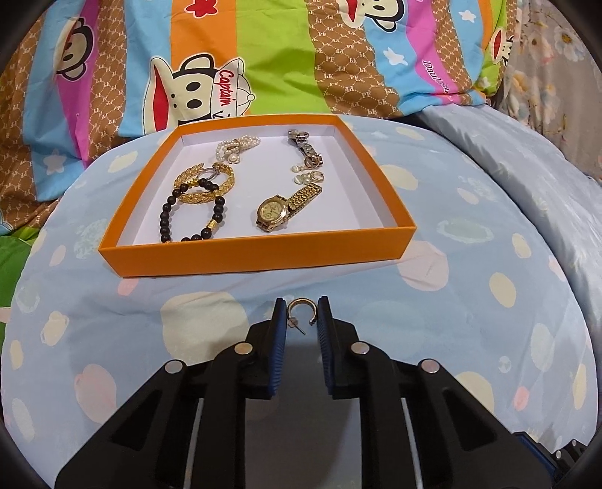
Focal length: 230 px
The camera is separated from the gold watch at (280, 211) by 16.4 cm.
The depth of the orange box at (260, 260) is 13.4 cm.
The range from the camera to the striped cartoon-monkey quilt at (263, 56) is 32.5 cm.
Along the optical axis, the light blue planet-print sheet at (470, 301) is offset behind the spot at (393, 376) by 7.0 cm.
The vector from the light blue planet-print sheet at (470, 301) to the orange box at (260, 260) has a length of 15.0 cm.
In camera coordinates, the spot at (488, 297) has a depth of 13.2 cm.
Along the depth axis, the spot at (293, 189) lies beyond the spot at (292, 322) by 7.8 cm.
